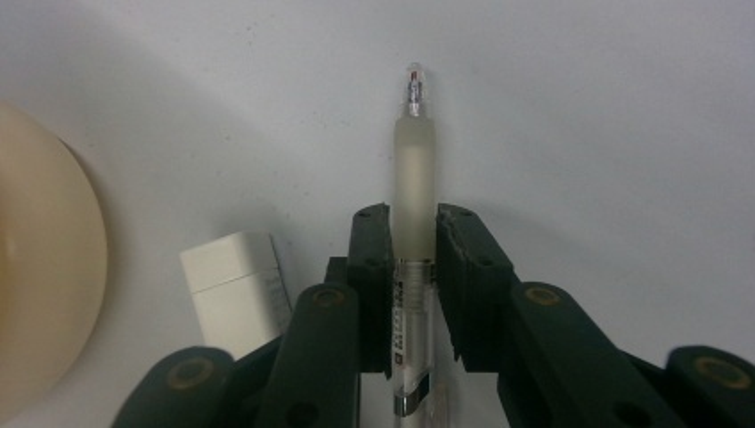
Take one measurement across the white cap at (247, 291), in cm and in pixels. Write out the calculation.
Real span ≈ 2.4 cm
Endpoints: (194, 308), (283, 281)
Apparent span = √((283 - 194)² + (308 - 281)²) = 93 px
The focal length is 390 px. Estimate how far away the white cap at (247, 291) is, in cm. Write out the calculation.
Distance = focal length · real span / apparent span = 390 · 2.4 / 93 = 10.1 cm
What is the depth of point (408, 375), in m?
0.09
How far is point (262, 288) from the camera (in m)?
0.10
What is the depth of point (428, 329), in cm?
8.8
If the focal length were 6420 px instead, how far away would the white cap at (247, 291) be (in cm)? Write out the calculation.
Distance = focal length · real span / apparent span = 6420 · 2.4 / 93 = 165.7 cm
